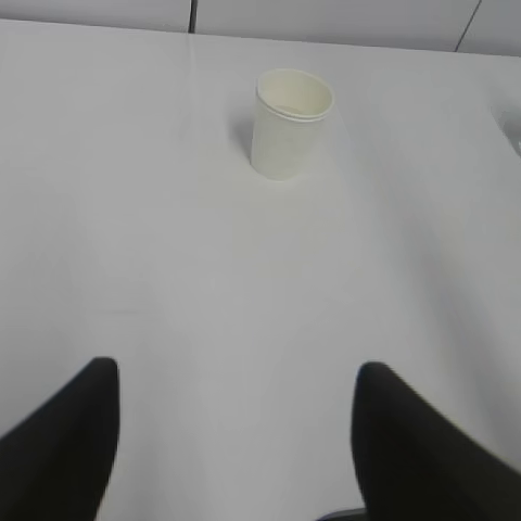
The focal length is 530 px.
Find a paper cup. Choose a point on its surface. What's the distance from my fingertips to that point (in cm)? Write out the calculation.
Where the fingertips would meet: at (242, 383), depth ~ 12.0 cm
Paper cup: at (293, 98), depth ~ 50.9 cm
Ahead = object depth - fingertip depth = 50.9 - 12.0 = 38.9 cm
Right of the fingertips ~ 5.6 cm
Down from the fingertips ~ -16.9 cm
Straight-line distance = sqrt(ahead**2 + right**2 + down**2) = sqrt(38.9**2 + 5.6**2 + (-16.9)**2) = 42.8 cm
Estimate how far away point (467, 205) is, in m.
0.52
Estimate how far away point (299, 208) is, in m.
0.48
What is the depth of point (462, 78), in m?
0.69
